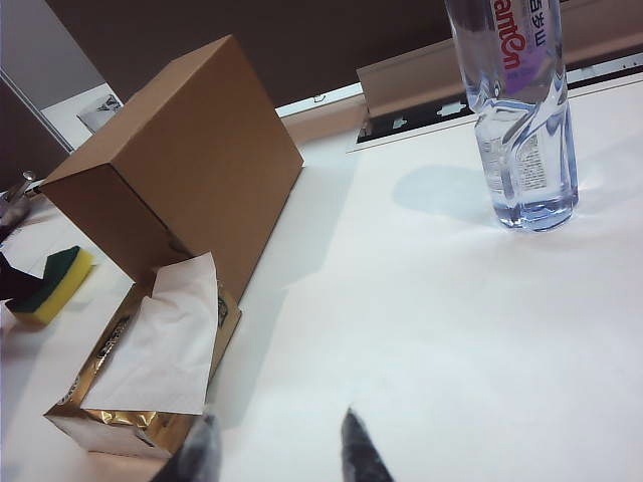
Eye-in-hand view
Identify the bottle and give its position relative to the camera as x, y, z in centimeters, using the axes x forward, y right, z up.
(26.2, 10.3, 11.4)

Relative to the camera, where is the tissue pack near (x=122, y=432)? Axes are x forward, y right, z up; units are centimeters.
(31.9, -14.3, -13.4)

